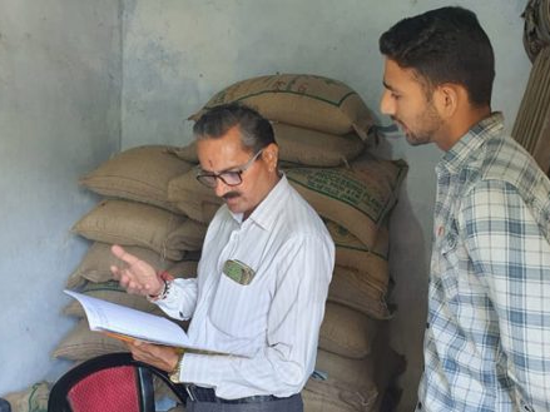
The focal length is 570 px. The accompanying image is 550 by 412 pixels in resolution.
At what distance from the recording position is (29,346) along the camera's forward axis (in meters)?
2.30

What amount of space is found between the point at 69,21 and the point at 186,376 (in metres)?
1.71

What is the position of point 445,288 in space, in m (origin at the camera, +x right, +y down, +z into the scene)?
(0.29, 0.14, 0.96)

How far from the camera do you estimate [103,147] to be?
266 centimetres

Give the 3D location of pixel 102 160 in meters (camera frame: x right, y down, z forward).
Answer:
(-0.77, -0.20, 2.65)

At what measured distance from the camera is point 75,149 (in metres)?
2.47

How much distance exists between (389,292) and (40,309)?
54.5 inches

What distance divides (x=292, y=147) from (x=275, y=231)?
0.81 meters

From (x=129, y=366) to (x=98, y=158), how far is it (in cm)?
110

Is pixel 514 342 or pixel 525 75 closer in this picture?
pixel 514 342

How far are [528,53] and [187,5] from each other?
1.51 meters

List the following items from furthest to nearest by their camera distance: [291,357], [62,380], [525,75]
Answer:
1. [525,75]
2. [62,380]
3. [291,357]

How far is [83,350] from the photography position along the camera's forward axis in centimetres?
215

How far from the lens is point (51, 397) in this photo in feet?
5.84

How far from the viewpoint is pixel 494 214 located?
0.82 meters

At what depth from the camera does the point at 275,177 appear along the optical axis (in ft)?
4.60

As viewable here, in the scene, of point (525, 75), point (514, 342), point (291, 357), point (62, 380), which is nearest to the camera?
point (514, 342)

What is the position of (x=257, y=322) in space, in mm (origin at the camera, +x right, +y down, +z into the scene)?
(-38, 263, 1301)

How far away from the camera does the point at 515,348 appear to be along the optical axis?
0.83m

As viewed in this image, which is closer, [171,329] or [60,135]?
[171,329]

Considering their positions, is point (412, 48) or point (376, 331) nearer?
point (412, 48)

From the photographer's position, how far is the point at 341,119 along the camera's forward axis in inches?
79.8

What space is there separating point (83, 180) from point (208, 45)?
2.79 ft
